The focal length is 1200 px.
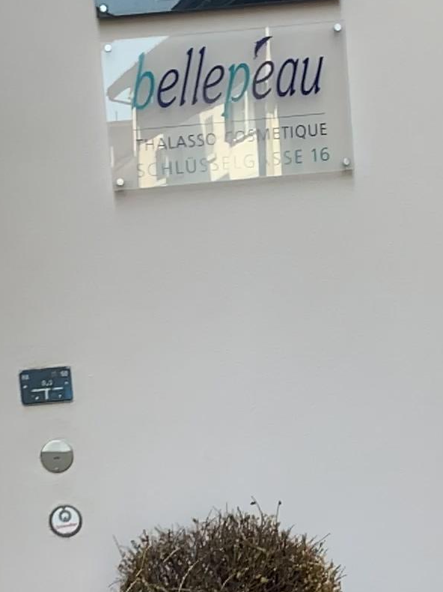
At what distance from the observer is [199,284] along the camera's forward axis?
253 centimetres

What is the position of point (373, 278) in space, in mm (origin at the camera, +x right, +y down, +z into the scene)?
(321, -36, 2560)

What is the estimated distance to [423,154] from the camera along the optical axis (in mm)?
2567

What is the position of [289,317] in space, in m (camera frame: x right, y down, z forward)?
(0.14, 0.05, 2.55)

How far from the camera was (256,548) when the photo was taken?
6.73 feet

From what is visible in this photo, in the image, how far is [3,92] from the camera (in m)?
2.51

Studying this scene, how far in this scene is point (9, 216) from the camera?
251 centimetres

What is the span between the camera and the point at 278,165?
2.54 m

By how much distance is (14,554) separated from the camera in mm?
2498

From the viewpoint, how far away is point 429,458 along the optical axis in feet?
8.42

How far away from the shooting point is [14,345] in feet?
8.23
